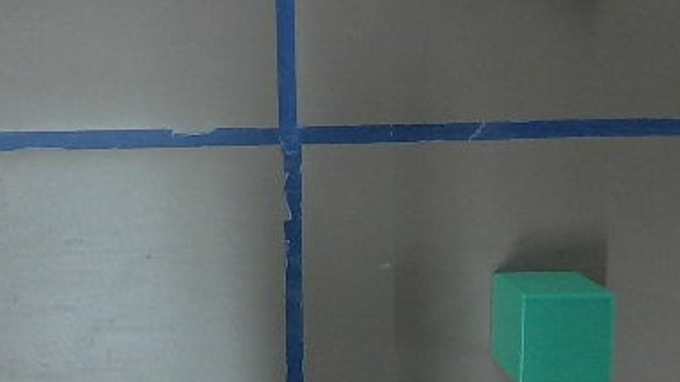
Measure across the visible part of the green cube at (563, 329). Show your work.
Physical size ≈ 6.3 cm
Opposite edges: (492, 329), (613, 329)
Apparent size = 613 - 492 = 121 px
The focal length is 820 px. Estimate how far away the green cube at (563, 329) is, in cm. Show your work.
Depth = focal length * physical size / apparent size = 820 * 6.3 / 121 = 42.7 cm
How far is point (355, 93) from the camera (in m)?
0.445
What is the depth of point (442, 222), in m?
0.458
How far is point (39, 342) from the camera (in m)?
0.452
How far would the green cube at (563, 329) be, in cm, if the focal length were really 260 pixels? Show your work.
Depth = focal length * physical size / apparent size = 260 * 6.3 / 121 = 13.5 cm
